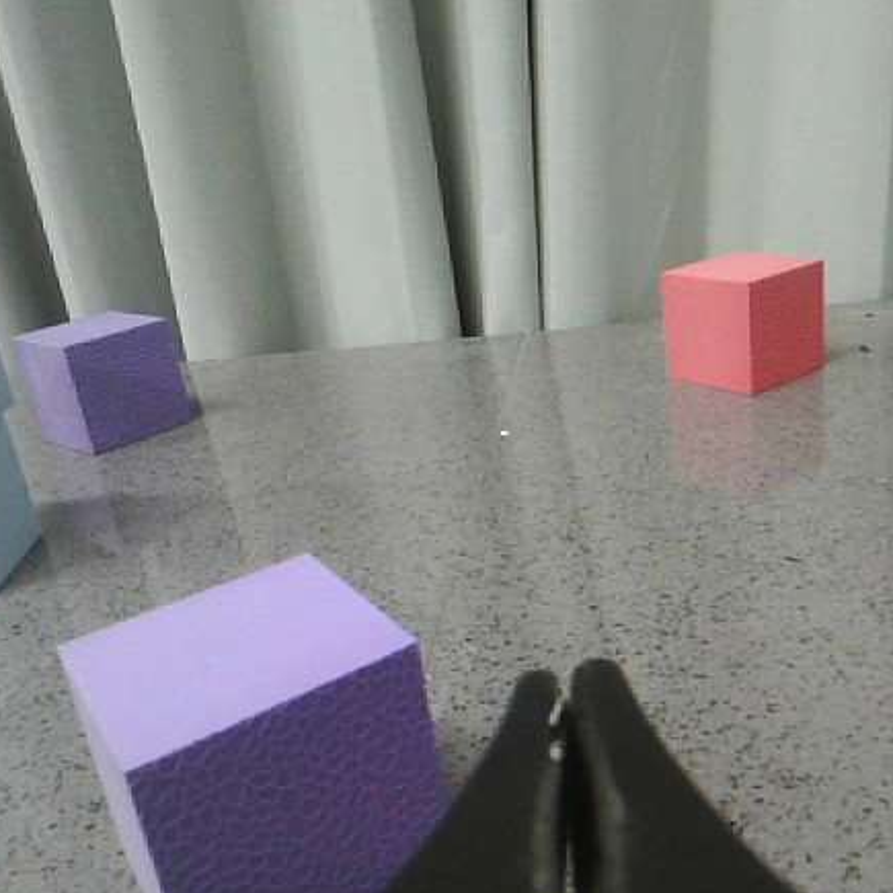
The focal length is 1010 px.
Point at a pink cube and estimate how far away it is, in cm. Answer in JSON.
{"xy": [742, 315], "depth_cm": 51.0}
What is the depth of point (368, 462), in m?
0.489
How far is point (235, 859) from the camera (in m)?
0.200
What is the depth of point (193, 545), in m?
0.420
